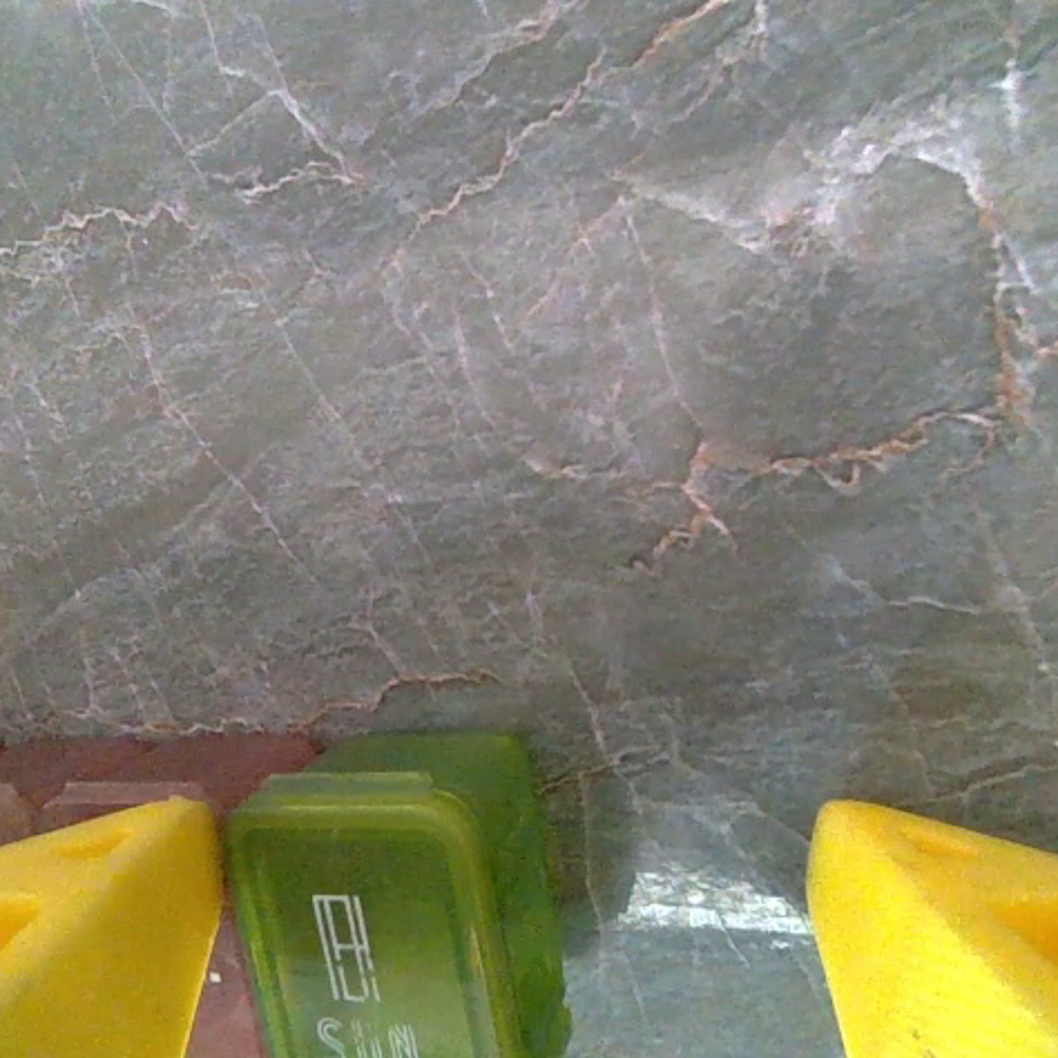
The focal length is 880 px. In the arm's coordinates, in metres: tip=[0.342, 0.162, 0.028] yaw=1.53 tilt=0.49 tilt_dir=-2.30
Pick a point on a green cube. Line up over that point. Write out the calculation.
Green cube: pixel (391, 862)
Spot straight below the gripper: (514, 843)
Gap right in the image ≈ -0.009 m
Gap up in the image ≈ 0.002 m
Image right, in the arm's axes = (cos(yaw), sin(yaw)) = (cos(1.53), sin(1.53)) = (0.041, 0.999)
Image up, in the arm's axes = (-sin(yaw), cos(yaw)) = (-0.999, 0.041)
Move = gap right × image right + gap up × image up = -0.009 × (0.041, 0.999) + 0.002 × (-0.999, 0.041) = (-0.002, -0.009) m
Goal = tip + move = (0.342, 0.162) + (-0.002, -0.009) = (0.340, 0.153) m
Length of the move = √((-0.002)² + (-0.009)²) = 0.009 m
Lined up to begin with (within 0.02 m)? 0.009 < 0.02, so yes
